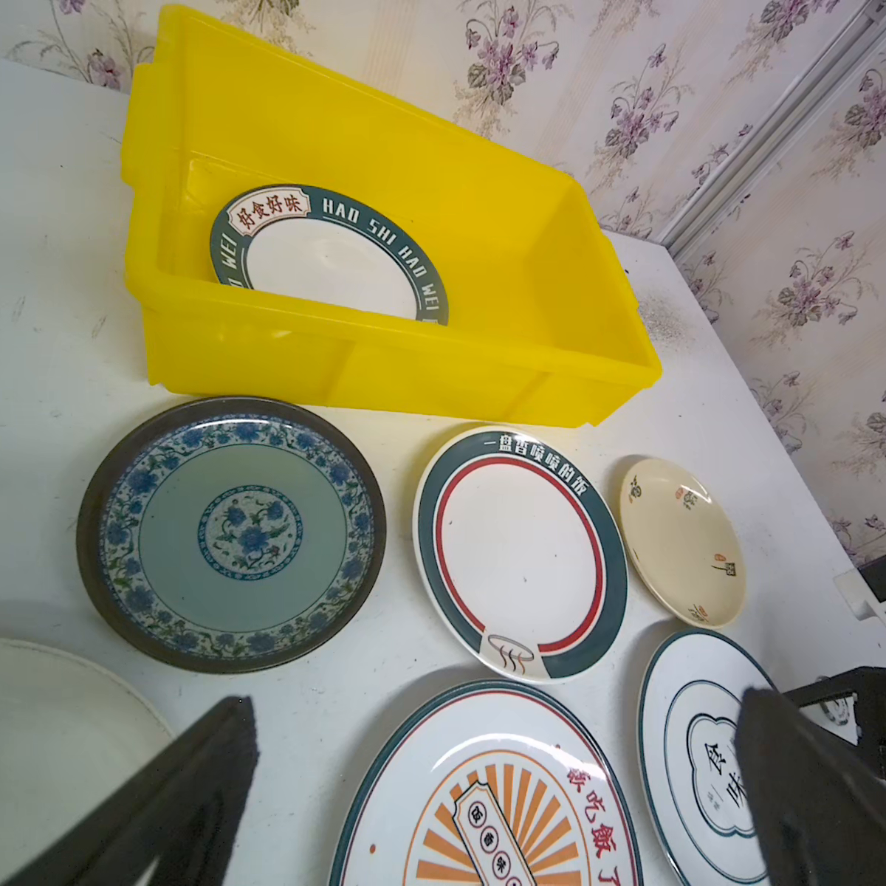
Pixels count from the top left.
how much further forward from fingertips to the teal plate at (232,521)
=> 17.2 cm
how much further forward from fingertips to the bright yellow rectangular plastic bin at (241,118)
=> 38.6 cm
how much further forward from fingertips to the white plate at (488,795)
=> 10.3 cm
Left or right: where is the teal plate at (232,521) relative to the jaws?
=> left
Determine the lateral and vertical displacement of the end effector required to align it with the bright yellow rectangular plastic bin in the end effector's frame.
=> 19.5 cm to the left, then 12.2 cm up
by how far is the white plate at (488,795) above or below the gripper axis in the wrist cam image
=> 20.5 cm down
